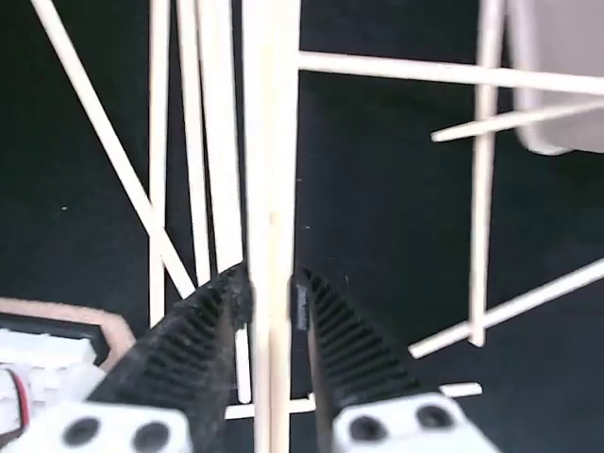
Depth of the surface at (359, 136) from the viewer?
=> Maybe 0.194 metres.
How far back from the lens is the surface at (350, 141)?
=> Estimated at 0.193 metres.
Along the viewing direction, how far away is the surface at (234, 67)?
=> That's 0.175 metres.
Calculate the distance from the surface at (485, 172) to the surface at (154, 339).
=> That's roughly 0.179 metres.
Give me the depth of the surface at (360, 193).
=> Close to 0.201 metres.
